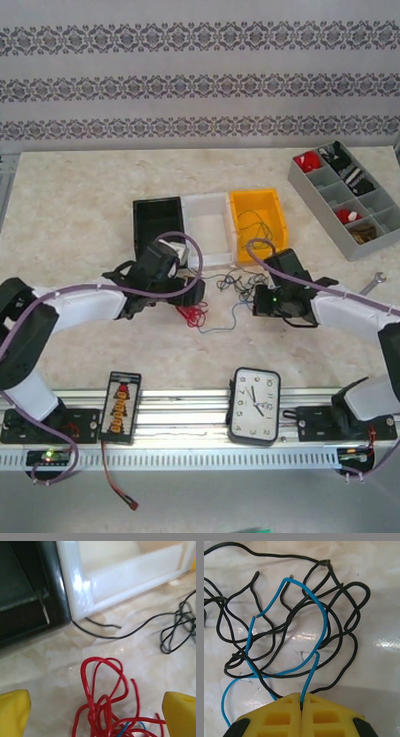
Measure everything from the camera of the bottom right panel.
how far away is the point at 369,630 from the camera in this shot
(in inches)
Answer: 3.7
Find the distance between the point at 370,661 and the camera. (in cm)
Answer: 9.6
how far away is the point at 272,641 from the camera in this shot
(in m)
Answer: 0.109
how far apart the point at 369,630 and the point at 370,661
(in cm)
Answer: 1.9
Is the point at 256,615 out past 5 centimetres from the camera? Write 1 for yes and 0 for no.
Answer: 1
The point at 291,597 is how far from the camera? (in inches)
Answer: 4.2
